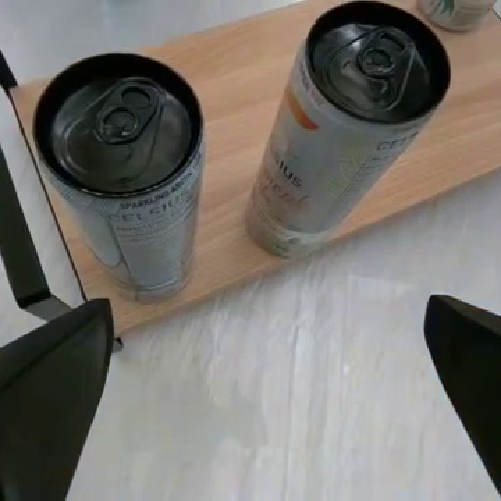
Question: Quick sanity check: is the board @ 226,170 closer than 32 cm to the end effector tips? Answer yes or no.
Answer: Yes

